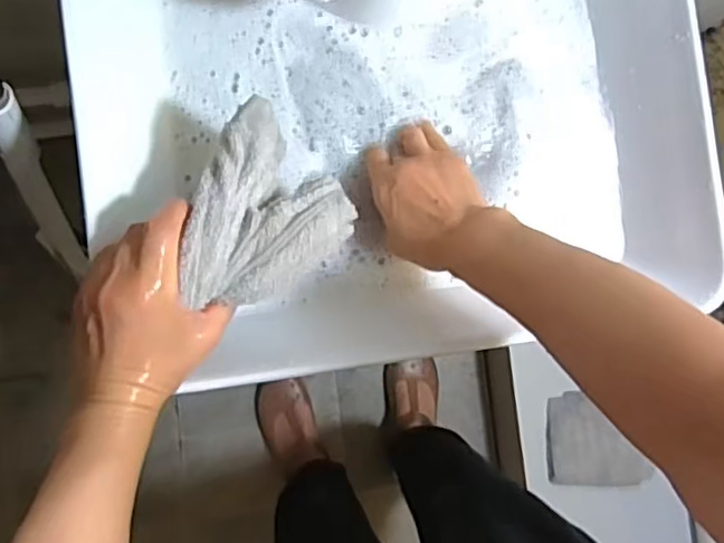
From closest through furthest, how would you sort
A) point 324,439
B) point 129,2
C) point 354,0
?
point 129,2 < point 354,0 < point 324,439

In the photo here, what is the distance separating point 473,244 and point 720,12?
32.63 inches

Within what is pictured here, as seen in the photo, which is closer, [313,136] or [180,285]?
[180,285]

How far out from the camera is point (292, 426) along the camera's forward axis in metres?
1.221

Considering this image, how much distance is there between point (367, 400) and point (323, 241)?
0.862 meters

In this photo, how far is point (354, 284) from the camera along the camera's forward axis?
0.560 metres

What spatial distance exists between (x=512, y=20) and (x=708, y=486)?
0.419 meters

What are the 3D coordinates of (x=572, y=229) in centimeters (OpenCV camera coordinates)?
(18.4, -3.8, 58.4)

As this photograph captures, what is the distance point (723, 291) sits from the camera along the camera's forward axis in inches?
20.02

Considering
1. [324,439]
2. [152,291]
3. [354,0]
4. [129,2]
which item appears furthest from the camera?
[324,439]

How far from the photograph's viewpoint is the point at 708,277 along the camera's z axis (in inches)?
20.34

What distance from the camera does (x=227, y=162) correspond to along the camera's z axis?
44.8 cm

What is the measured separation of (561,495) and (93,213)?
95.6 centimetres

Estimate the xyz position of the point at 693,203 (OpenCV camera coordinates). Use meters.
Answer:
(0.258, -0.054, 0.518)

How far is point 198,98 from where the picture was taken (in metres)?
0.554

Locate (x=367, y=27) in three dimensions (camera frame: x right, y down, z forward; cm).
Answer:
(0.5, -21.1, 56.5)

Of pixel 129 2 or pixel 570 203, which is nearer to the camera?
pixel 129 2

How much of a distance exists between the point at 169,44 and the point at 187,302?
24.1 cm

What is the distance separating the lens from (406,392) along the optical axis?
1.230 meters

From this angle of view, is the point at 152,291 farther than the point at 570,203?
No

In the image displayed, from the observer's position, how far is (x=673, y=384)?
302 millimetres

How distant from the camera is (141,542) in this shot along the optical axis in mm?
1206

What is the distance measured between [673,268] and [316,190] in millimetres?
298
